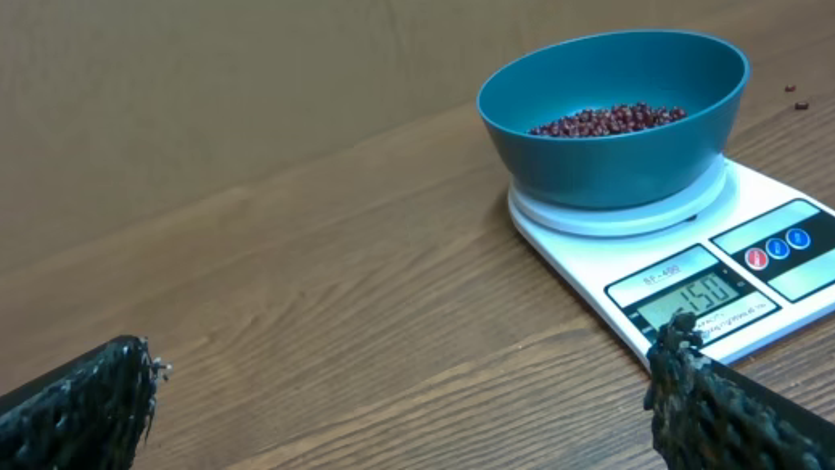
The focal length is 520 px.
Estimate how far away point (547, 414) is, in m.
0.263
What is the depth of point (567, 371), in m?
0.282
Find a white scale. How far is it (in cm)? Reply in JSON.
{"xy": [792, 264], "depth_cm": 28.0}
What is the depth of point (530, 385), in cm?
28.0
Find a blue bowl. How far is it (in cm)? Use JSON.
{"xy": [613, 118], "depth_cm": 39.3}
